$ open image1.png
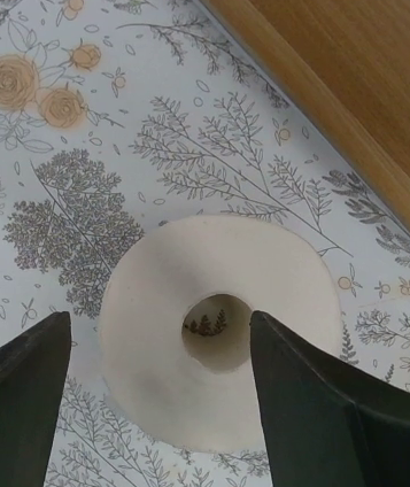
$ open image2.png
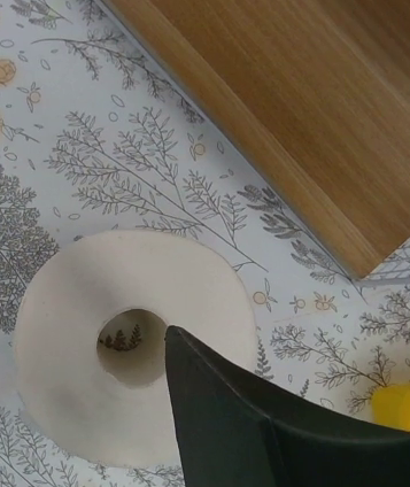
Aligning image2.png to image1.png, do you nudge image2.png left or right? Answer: Right.
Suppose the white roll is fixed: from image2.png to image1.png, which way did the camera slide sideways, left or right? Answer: Left.
